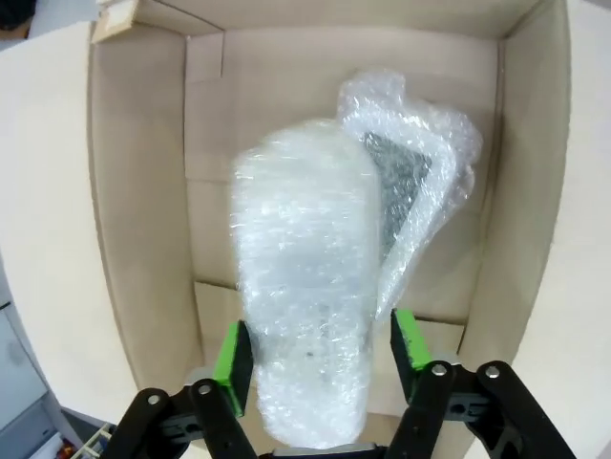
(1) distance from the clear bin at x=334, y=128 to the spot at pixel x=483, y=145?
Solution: I can't spot any clear bin.
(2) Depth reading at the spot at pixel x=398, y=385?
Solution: 11.4 inches.
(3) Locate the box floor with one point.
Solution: x=212, y=225
